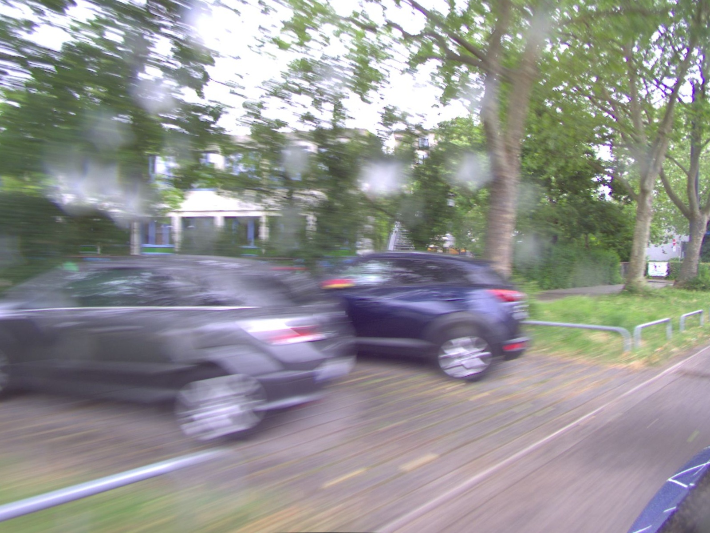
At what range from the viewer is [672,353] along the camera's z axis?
7525 millimetres

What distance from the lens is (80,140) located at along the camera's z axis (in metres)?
5.83

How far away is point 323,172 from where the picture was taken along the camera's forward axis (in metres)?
11.5

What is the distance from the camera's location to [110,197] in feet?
25.9

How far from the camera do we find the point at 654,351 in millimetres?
7505

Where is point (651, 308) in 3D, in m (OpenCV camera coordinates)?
(9.12, 1.22, 14.20)

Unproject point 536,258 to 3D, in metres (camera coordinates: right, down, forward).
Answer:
(7.67, -0.32, 19.23)

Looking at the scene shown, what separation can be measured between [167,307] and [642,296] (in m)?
18.5

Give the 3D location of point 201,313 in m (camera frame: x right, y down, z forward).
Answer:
(-1.23, 0.36, 3.46)

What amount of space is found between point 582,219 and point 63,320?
24.1 meters

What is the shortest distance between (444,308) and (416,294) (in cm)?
37

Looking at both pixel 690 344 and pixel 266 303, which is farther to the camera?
pixel 690 344

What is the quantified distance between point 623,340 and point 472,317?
488 centimetres

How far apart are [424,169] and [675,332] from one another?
29.9ft

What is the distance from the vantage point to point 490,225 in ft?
33.8

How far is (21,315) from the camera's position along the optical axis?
12.3 ft

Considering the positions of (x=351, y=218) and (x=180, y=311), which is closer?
(x=180, y=311)

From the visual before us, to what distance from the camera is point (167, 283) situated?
370 centimetres

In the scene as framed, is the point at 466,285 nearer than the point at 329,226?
Yes

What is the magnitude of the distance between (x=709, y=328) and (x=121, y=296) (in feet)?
40.1

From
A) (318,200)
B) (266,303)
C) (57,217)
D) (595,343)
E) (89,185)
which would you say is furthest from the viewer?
(318,200)

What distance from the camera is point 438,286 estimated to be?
5532 millimetres

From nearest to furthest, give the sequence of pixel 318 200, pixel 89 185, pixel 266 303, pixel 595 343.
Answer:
pixel 266 303, pixel 595 343, pixel 89 185, pixel 318 200
